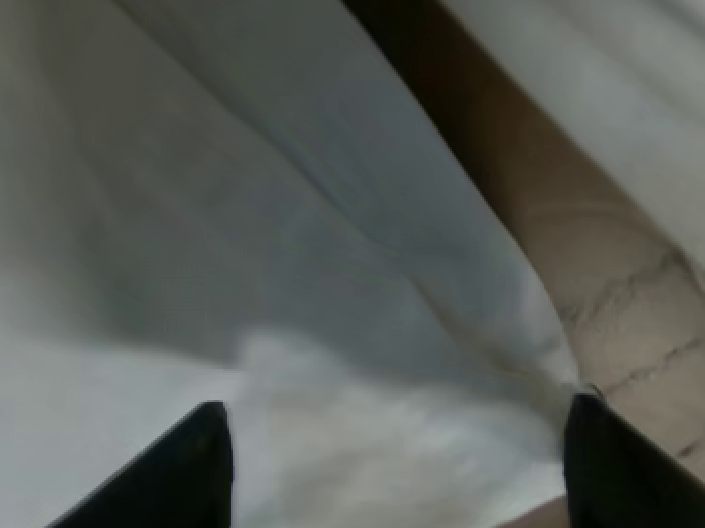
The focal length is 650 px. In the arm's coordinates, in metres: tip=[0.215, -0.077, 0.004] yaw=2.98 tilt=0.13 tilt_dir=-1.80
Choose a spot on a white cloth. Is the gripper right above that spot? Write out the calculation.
White cloth: at (71, 255)
Going straight down, the gripper lands at: (392, 390)
Error right in the picture ≈ -0.053 m
Error up in the picture ≈ 0.024 m
Picture right, in the arm's axes = (cos(yaw), sin(yaw)) = (cos(2.98), sin(2.98)) = (-0.987, 0.161)
Picture up, in the arm's axes = (-sin(yaw), cos(yaw)) = (-0.161, -0.987)
Move = error right × picture right + error up × picture up = -0.053 × (-0.987, 0.161) + 0.024 × (-0.161, -0.987) = (0.048, -0.032) m
New position = tip + move = (0.215, -0.077) + (0.048, -0.032) = (0.263, -0.109) m
Distance to move = √(0.048² + (-0.032)²) = 0.058 m
Lined up (within 0.02 m)? 0.058 ≥ 0.02, so no
